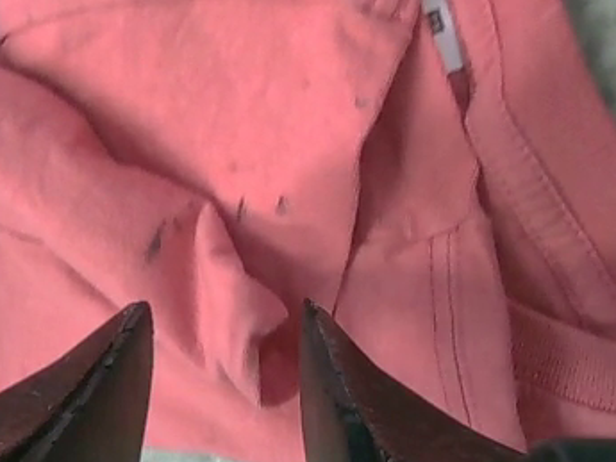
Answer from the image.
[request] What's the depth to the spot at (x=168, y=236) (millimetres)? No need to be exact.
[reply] Approximately 191 millimetres
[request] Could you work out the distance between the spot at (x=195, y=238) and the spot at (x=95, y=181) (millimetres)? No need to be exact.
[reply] Approximately 33 millimetres
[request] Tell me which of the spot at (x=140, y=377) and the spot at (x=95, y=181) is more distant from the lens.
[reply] The spot at (x=95, y=181)
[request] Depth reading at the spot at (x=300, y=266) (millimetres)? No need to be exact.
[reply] Approximately 186 millimetres
